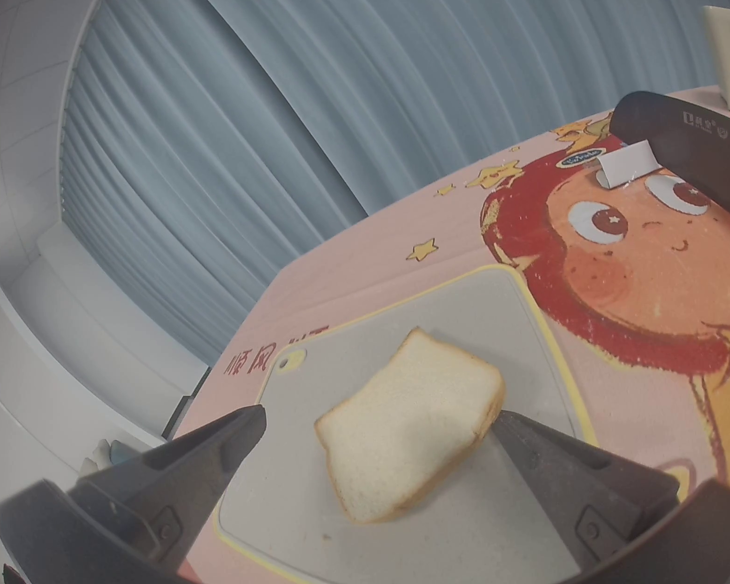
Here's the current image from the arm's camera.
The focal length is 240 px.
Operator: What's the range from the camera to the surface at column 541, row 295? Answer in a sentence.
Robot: Along the camera's viewing axis, the surface at column 541, row 295 is 122 mm out.
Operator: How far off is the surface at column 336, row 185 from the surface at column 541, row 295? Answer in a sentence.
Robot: The real-world distance between the surface at column 541, row 295 and the surface at column 336, row 185 is approximately 921 mm.
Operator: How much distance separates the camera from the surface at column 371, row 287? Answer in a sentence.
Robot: The depth at the surface at column 371, row 287 is 253 mm.
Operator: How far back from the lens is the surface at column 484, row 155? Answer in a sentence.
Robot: The surface at column 484, row 155 appears at a camera distance of 724 mm.
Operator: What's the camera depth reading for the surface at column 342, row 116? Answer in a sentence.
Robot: From where the picture was taken, the surface at column 342, row 116 is about 760 mm away.
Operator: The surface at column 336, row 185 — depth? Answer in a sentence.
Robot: Looking through the camera, the surface at column 336, row 185 is about 910 mm away.
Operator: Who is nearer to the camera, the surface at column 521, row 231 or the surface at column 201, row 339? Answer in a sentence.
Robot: Looking at the surface at column 521, row 231 and the surface at column 201, row 339, the camera sits closer to the surface at column 521, row 231.
